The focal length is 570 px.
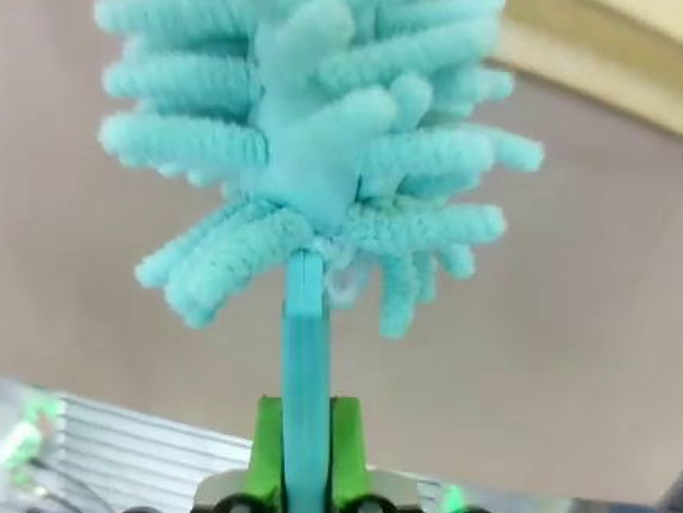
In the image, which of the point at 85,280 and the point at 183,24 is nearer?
the point at 183,24

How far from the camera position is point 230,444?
0.769 meters

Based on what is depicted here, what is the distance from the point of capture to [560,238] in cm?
55.8

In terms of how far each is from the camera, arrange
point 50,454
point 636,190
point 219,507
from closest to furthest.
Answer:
point 219,507, point 636,190, point 50,454

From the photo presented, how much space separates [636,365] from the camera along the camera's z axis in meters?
0.601

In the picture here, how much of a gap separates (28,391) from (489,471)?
652mm

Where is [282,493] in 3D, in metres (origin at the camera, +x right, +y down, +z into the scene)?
(-0.012, 0.049, 0.110)

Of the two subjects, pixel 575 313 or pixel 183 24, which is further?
pixel 575 313

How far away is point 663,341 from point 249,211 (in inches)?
24.94

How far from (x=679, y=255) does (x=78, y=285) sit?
0.665 metres

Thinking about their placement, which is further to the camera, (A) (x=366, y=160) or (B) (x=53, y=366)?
(B) (x=53, y=366)

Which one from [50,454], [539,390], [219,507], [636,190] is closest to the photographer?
[219,507]

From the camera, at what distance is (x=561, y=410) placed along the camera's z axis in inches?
24.06

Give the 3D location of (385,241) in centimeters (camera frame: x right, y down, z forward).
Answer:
(0.9, -0.3, 11.8)

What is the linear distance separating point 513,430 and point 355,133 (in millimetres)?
591

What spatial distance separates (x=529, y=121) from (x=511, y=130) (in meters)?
0.021

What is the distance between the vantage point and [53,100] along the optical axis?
501mm

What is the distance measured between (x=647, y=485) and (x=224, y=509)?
2.484ft

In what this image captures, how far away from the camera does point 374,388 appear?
594mm

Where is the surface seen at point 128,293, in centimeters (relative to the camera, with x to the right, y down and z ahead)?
(-22.0, 3.7, 55.6)

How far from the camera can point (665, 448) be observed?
2.088 feet

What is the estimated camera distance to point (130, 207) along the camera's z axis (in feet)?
1.750

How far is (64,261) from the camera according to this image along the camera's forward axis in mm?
546
